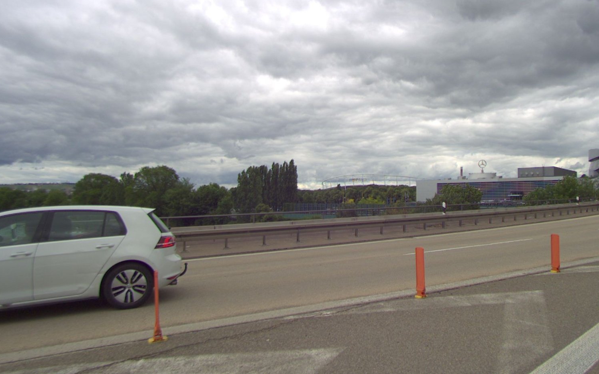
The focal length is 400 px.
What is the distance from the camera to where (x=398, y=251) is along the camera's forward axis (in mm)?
10800

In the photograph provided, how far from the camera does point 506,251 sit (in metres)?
9.98

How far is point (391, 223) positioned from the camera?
16.2 metres

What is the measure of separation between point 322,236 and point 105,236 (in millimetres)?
10580

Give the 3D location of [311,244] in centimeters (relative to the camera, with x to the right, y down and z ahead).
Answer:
(43, 192, 1374)

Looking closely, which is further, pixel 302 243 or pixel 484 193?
pixel 484 193

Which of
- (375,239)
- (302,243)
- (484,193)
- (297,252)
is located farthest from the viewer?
(484,193)

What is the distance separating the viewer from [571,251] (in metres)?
9.48

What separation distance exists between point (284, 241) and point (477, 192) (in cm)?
6985

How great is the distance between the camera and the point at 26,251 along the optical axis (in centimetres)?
521

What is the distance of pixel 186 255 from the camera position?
1189 cm

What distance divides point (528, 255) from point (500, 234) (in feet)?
21.1

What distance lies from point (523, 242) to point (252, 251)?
8.37m

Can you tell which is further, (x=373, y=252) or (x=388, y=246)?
(x=388, y=246)

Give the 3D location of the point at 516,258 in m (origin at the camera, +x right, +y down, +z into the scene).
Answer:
(4.85, 1.55, 8.66)

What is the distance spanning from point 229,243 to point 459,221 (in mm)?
12636

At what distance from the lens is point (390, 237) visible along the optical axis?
50.6 ft

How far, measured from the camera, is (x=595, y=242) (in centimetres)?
1122

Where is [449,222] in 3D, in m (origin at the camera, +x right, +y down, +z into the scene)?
(7.70, 1.73, 20.08)

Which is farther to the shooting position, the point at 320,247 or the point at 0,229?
the point at 320,247

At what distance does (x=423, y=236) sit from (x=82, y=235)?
1269cm

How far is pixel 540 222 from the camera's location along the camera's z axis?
66.5 feet

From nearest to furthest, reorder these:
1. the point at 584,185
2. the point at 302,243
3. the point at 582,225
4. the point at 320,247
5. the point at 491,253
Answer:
the point at 491,253 → the point at 320,247 → the point at 302,243 → the point at 582,225 → the point at 584,185
